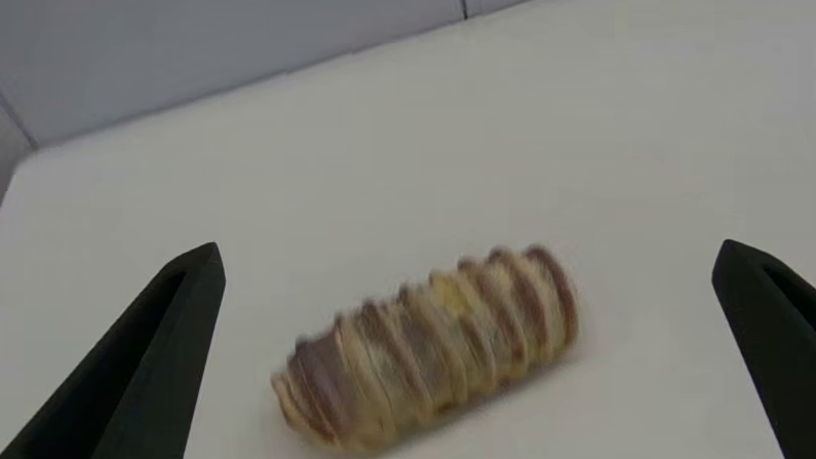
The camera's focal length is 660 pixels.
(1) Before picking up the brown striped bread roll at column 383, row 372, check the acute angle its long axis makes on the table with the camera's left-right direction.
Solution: Approximately 23 degrees.
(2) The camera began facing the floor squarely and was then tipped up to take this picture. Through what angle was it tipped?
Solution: Approximately 50 degrees.
